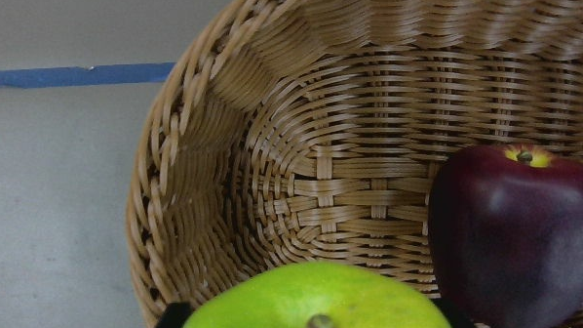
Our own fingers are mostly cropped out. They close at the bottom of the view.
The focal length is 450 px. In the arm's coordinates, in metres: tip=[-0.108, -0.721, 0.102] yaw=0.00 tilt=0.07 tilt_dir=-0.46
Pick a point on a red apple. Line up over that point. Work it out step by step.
Red apple: at (506, 221)
Spot straight below the gripper: (284, 231)
Error right in the image ~ 0.096 m
Error up in the image ~ 0.018 m
Image right, in the arm's axes = (cos(yaw), sin(yaw)) = (cos(0.00), sin(0.00)) = (1.000, 0.000)
Image up, in the arm's axes = (-sin(yaw), cos(yaw)) = (0.000, 1.000)
Move = error right * image right + error up * image up = 0.096 * (1.000, 0.000) + 0.018 * (0.000, 1.000) = (0.096, 0.018) m
New position = tip + move = (-0.108, -0.721) + (0.096, 0.018) = (-0.012, -0.703) m
Length of the move = sqrt(0.096**2 + 0.018**2) = 0.098 m
Lined up before moving (within 0.02 m)? 0.098 >= 0.02, so no
